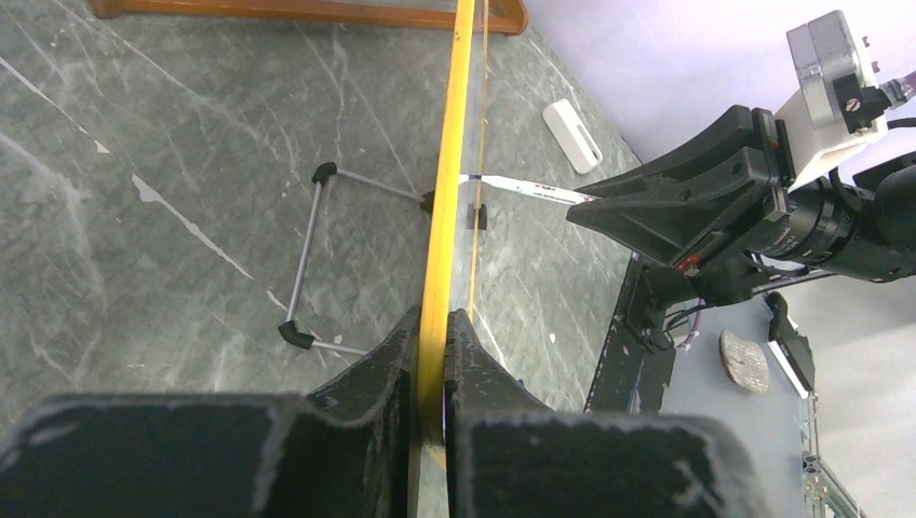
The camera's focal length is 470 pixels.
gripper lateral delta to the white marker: right by 7.5cm
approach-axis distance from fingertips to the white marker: 16.2cm
